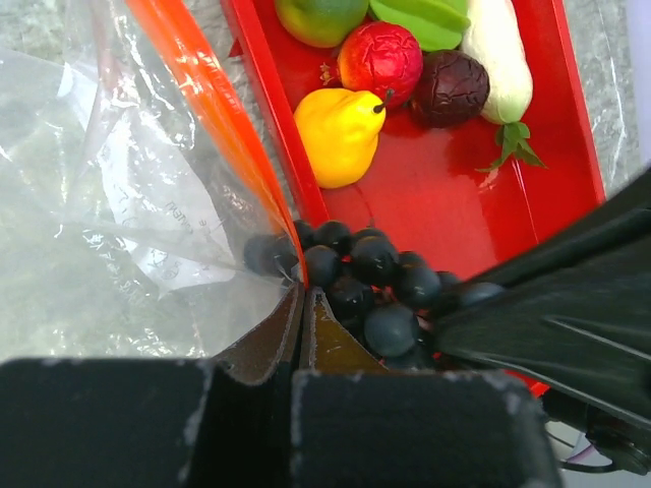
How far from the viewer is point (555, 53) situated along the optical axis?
0.36 m

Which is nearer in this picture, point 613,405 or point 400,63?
point 613,405

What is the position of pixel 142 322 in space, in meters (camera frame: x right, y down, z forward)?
(-0.136, 0.057, 0.298)

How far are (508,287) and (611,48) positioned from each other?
53.7 centimetres

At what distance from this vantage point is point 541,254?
0.439ft

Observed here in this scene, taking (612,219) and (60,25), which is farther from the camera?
(60,25)

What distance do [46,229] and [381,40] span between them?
275mm

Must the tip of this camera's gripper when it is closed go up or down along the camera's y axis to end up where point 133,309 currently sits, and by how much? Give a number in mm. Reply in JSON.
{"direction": "down", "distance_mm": 29}

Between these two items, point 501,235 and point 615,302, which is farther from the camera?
point 501,235

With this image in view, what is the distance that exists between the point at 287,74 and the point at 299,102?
2.4 cm

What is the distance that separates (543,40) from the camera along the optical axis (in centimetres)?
36.6

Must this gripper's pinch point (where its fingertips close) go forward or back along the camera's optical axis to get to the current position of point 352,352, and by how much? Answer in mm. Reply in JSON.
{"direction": "back", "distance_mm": 64}

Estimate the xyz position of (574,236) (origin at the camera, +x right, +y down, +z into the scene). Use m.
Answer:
(0.083, -0.003, 0.130)

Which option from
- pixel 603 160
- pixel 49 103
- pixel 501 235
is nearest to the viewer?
pixel 49 103

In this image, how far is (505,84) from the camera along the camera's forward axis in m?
0.36

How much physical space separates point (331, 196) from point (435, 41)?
0.16 metres

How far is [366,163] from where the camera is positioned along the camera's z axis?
30.3 cm

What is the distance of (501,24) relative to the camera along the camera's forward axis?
35.0 centimetres

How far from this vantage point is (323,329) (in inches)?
3.89

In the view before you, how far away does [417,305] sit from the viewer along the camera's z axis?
0.14 metres

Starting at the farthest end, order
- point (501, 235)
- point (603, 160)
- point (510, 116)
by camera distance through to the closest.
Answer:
point (603, 160)
point (501, 235)
point (510, 116)

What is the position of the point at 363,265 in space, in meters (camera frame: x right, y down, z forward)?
(0.014, 0.007, 0.144)

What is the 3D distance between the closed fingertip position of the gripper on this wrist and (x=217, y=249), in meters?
0.17

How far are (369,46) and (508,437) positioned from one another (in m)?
0.31

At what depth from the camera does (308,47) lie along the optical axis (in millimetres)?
332

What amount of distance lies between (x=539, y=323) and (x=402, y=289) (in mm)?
45

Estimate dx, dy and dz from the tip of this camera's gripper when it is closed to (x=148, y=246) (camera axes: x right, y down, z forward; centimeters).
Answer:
(-12.5, -1.8, 14.7)
